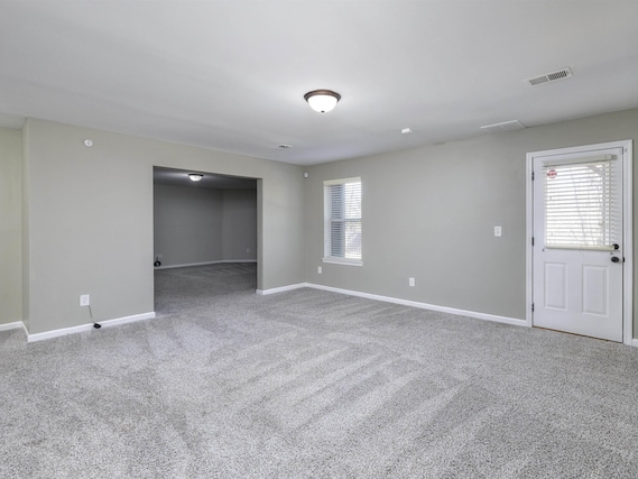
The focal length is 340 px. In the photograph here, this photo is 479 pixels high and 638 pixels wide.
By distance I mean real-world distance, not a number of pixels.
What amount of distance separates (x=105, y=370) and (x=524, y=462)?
10.3ft

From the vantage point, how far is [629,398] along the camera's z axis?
2.37 metres

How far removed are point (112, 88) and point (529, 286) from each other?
475 cm

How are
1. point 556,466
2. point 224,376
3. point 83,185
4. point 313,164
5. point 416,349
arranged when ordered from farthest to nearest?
point 313,164, point 83,185, point 416,349, point 224,376, point 556,466

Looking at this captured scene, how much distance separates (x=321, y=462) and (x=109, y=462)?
3.66ft

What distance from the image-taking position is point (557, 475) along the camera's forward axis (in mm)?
1670

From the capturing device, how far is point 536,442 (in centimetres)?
192

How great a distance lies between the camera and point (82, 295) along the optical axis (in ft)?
13.4

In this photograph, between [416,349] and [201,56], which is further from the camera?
[416,349]

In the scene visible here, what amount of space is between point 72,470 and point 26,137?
11.8ft

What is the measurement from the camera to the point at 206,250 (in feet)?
34.3

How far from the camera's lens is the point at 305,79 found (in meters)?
2.68

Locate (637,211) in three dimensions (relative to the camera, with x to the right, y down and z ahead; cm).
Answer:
(319, -28, 332)

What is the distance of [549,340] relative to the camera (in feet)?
11.7

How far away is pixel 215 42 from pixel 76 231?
3059 millimetres

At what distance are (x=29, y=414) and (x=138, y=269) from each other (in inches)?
93.8

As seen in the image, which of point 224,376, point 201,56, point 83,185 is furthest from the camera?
point 83,185

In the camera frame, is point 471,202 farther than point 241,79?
Yes

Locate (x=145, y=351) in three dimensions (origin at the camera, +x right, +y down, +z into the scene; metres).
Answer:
(-1.71, 1.11, 3.43)

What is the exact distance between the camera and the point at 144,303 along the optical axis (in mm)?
4592

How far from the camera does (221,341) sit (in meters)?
3.69

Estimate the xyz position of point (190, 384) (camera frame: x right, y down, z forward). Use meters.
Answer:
(-1.01, 1.14, 2.72)
